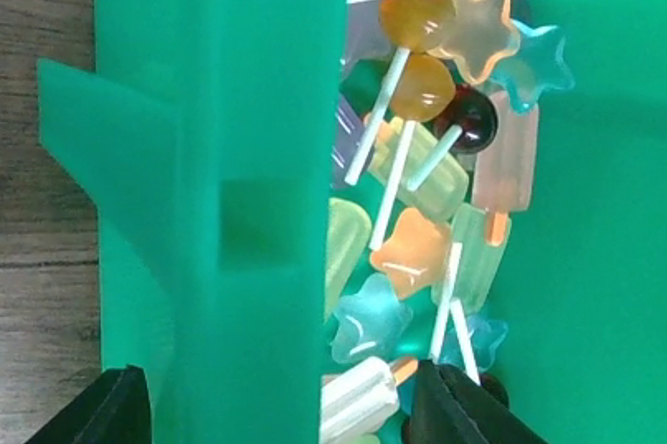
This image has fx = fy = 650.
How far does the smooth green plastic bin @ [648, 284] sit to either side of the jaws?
right by 3.0 inches
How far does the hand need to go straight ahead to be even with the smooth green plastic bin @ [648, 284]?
1.6 inches
